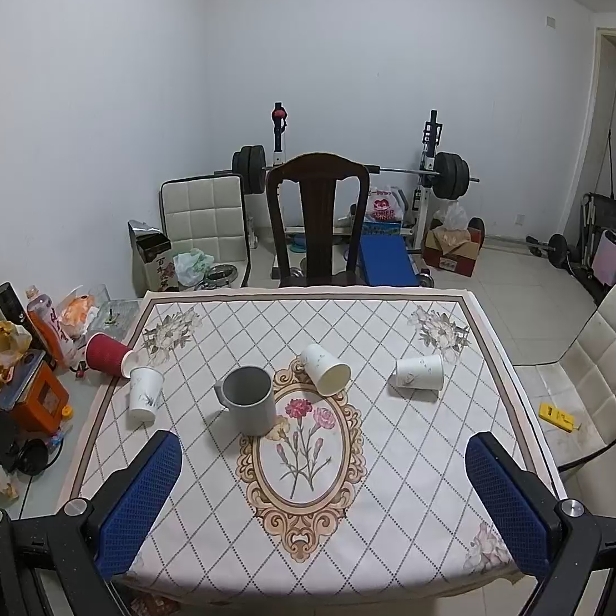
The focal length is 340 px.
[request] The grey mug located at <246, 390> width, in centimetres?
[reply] 8 cm
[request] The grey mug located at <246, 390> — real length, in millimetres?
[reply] 118 mm
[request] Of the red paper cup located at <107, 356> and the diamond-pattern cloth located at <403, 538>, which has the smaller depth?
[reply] The diamond-pattern cloth
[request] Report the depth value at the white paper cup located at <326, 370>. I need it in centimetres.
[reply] 60 cm
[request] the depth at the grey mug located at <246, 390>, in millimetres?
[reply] 567 mm
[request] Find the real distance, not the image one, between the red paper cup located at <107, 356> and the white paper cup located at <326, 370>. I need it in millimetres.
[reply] 458 mm
